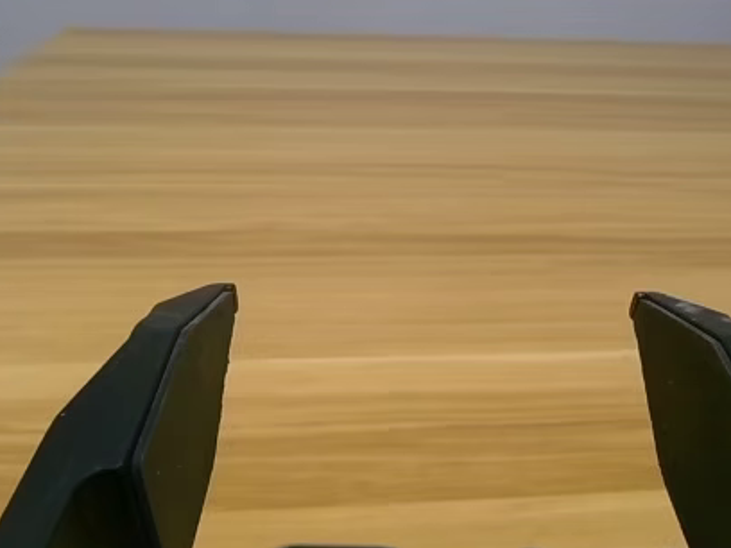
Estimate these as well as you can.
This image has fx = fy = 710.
If you stretched a string from the surface at (717, 339) straight to the surface at (237, 33), how long would it be in m? Format: JSON -> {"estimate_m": 0.972}
If you stretched a string from the surface at (99, 81) straight to the surface at (653, 94), how long would it be in m? Format: JSON -> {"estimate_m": 0.594}
If you stretched a string from the surface at (411, 163) straight to the surface at (493, 296), how long would it be in m? Format: JSON -> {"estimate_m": 0.206}
Let me know the depth of the surface at (99, 81). Report lengths in m. Format: JSON -> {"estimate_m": 0.756}
How much farther from the camera is the surface at (237, 33) than the surface at (493, 296) in m? Format: JSON -> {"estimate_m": 0.599}
What's the distance from my viewpoint to the surface at (653, 94) in m? Format: JSON -> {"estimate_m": 0.759}
